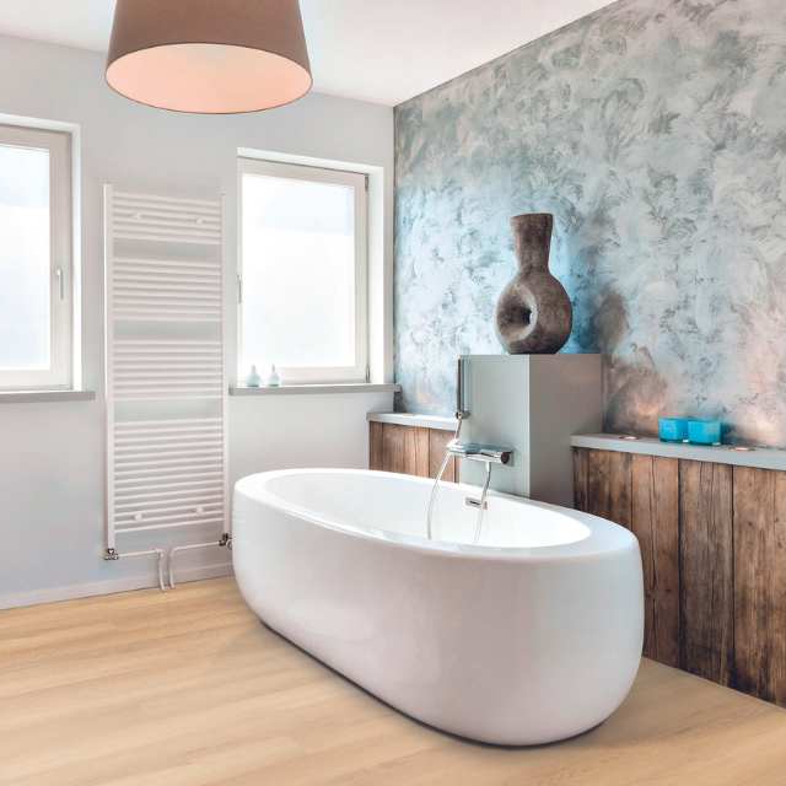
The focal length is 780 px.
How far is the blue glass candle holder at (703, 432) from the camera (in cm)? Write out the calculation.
Opposite edges: (687, 432), (723, 432)
Real size ~ 12.0 cm
Size in pixels = 723 - 687 = 36 px
Depth = focal length * real size / size in pixels = 780 * 12.0 / 36 = 260.0 cm
